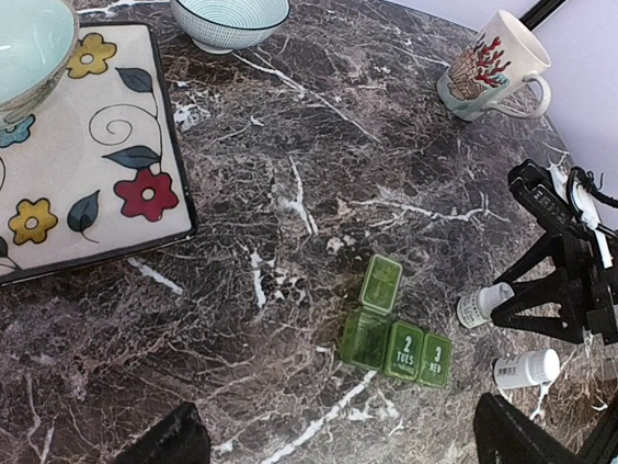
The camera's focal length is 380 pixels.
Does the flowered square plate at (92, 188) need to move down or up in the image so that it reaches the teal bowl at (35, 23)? up
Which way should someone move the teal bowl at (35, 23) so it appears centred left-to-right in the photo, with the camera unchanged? right
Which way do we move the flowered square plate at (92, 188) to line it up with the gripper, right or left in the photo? right
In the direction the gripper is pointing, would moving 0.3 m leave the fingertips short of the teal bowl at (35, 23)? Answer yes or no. no
